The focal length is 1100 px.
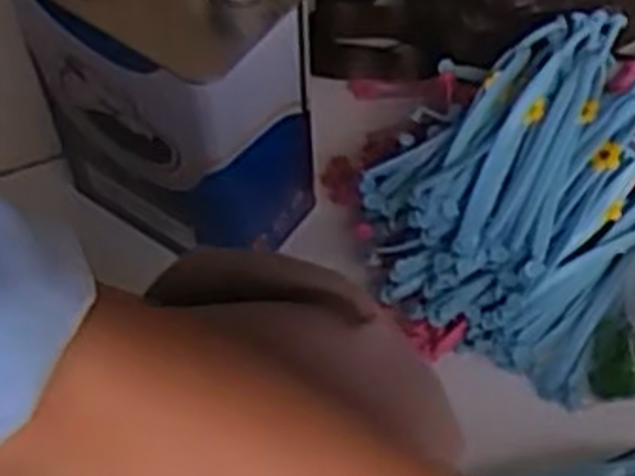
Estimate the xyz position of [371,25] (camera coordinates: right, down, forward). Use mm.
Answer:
(45, -175, 896)

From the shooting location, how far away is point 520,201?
0.736 meters

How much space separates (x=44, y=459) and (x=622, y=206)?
0.525 meters

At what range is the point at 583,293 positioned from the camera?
2.517 ft

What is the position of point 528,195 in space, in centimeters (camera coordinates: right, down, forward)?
(14.4, -2.9, 73.6)

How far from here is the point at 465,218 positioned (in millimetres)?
742

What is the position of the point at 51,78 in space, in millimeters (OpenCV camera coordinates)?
(-165, -102, 714)

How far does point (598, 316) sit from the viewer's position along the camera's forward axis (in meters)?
0.772

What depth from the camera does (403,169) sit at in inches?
30.22

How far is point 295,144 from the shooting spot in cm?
76.8

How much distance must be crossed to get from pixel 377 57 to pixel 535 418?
31.1 centimetres

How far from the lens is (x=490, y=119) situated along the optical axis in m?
0.762

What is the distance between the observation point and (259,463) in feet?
1.067

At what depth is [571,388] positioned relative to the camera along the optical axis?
767mm
